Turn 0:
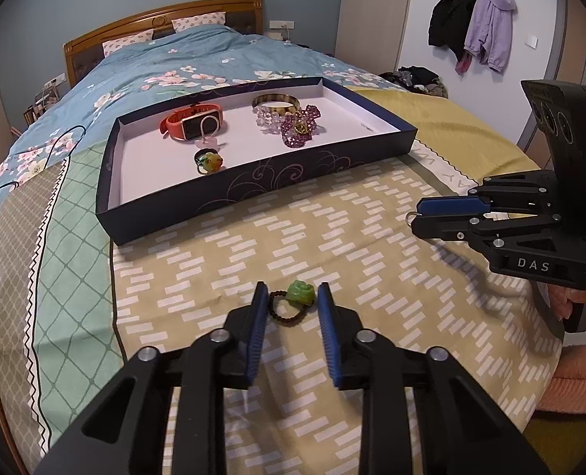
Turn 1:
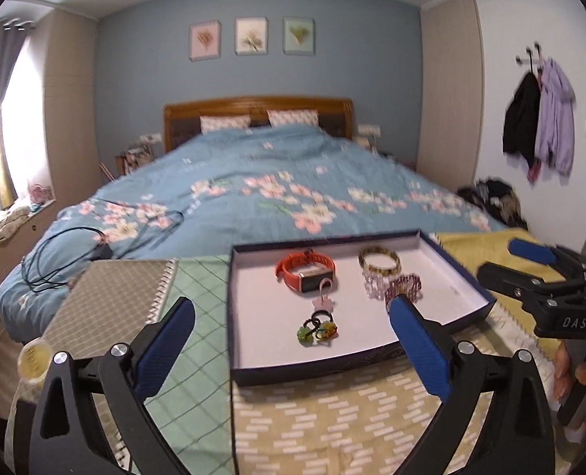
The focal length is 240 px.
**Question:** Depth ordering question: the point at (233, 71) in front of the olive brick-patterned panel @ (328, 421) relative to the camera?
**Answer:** No.

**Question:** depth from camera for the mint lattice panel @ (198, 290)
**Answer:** Approximately 27.7 centimetres.

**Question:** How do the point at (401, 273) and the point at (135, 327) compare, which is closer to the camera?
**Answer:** The point at (135, 327).

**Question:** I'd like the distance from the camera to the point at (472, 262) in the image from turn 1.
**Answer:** Approximately 32.5 centimetres.

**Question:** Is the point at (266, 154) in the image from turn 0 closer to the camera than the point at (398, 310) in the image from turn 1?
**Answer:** No.

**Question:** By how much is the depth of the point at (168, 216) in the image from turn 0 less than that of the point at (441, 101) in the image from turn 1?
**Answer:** 164.5 centimetres.

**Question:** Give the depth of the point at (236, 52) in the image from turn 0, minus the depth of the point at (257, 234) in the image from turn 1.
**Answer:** 43.0 centimetres.

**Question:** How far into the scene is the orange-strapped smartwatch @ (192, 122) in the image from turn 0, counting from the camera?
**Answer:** Approximately 21.1 centimetres.

